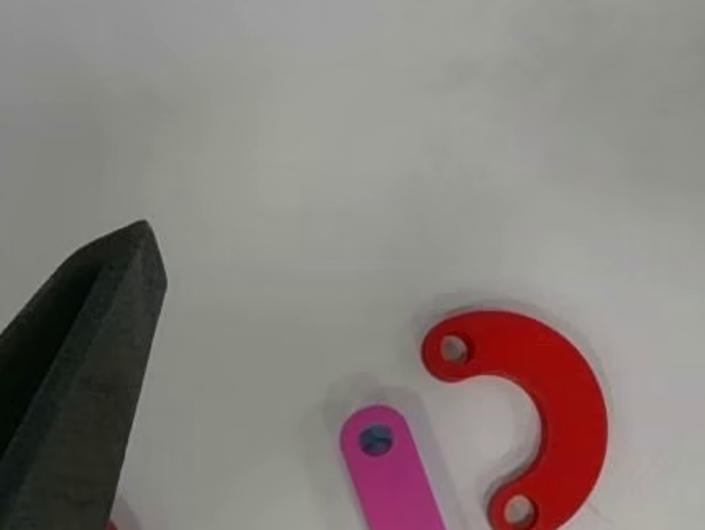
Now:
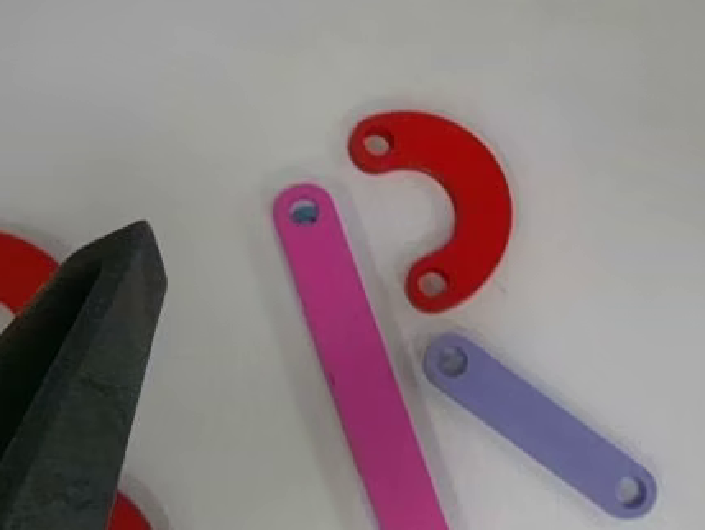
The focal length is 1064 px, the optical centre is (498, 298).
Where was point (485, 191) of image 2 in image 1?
[576, 399]
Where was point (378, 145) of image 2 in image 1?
[455, 348]
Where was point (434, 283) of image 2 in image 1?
[521, 509]
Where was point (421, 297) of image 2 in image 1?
[506, 525]
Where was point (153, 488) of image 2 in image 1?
out of view
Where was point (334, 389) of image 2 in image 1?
out of view
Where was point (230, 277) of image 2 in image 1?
[292, 511]
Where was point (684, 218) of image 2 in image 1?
out of view
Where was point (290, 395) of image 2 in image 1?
out of view
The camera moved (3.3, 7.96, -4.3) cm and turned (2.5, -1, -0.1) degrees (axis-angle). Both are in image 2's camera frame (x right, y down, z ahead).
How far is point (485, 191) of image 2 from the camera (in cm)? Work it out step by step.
Match in image 1: (576, 399)
Lens distortion: small
Corrected for the turn = (576, 399) rotated by (-2.5, 1, 0.1) degrees = (595, 446)
Parallax in y = 446 − 191 = 255 px
Pixels from centre = 446 − 298 = 148 px
Depth = (focal length × move down − pixels from centre × move ahead) ÷ parallax = (1064 × 7.96 − 148 × (-4.3)) ÷ 255 = (8469.44 − (-636.4)) ÷ 255 = 9105.84 ÷ 255 = 35.7 cm
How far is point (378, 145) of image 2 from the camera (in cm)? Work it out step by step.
Match in image 1: (455, 348)
Lens distortion: small
Corrected for the turn = (455, 348) rotated by (-2.5, 1, 0.1) degrees = (473, 395)
Parallax in y = 395 − 145 = 250 px
Pixels from centre = 395 − 298 = 97 px
Depth = (focal length × move down − pixels from centre × move ahead) ÷ parallax = (1064 × 7.96 − 97 × (-4.3)) ÷ 250 = (8469.44 − (-417.1)) ÷ 250 = 8886.54 ÷ 250 = 35.5 cm
